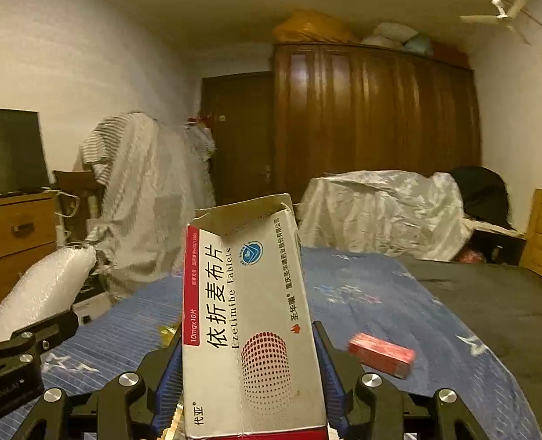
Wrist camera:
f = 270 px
Taking depth into account, the spot at (214, 250) and the small red box located at (382, 355) are 1.3 ft apart.
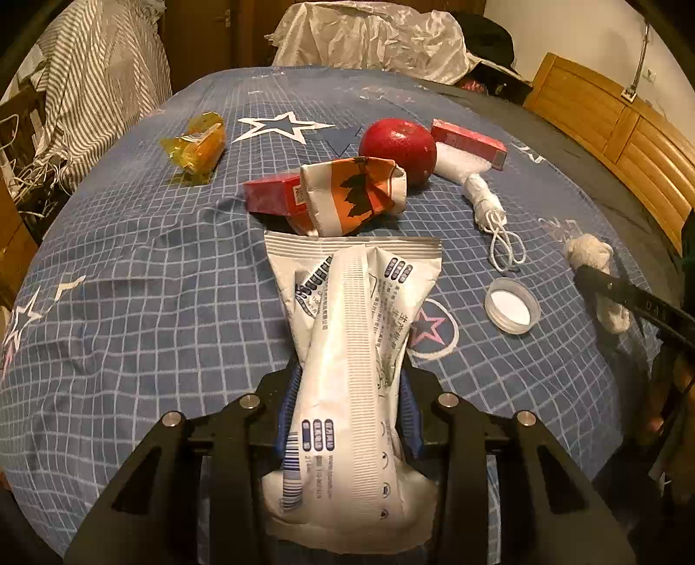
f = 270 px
Taking depth into account, the orange-and-white crumpled wrapper located at (356, 191) and the white plastic packet located at (352, 313) are 0.3 ft apart.
